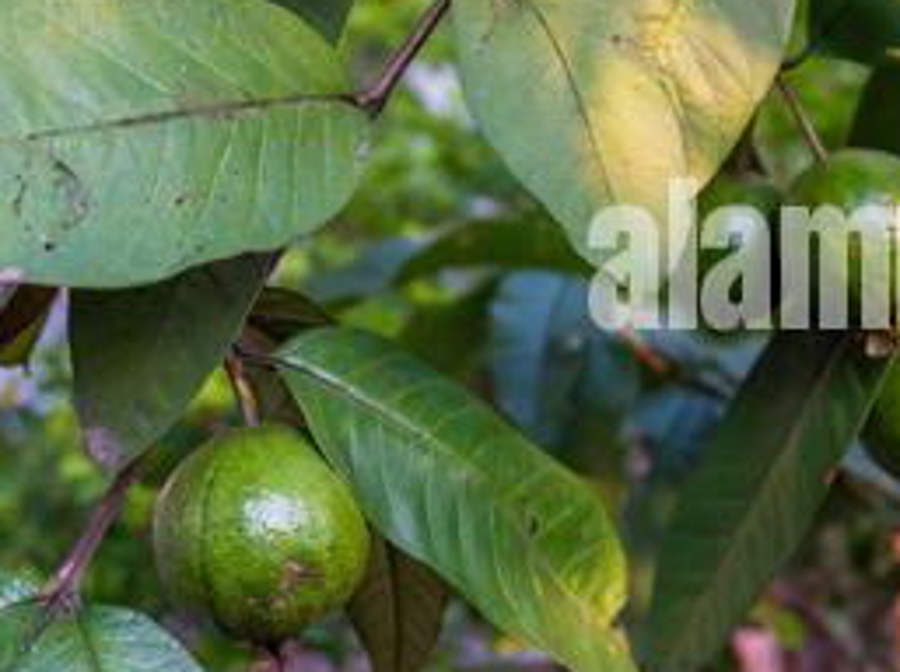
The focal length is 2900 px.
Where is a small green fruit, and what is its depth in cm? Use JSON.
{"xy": [260, 533], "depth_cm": 60.5}
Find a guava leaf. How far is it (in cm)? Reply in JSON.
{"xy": [471, 498], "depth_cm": 62.6}
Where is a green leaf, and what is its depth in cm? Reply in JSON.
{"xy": [632, 43], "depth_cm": 63.9}
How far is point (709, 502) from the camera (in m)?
0.768
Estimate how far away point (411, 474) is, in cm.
62.3
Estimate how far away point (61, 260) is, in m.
0.570
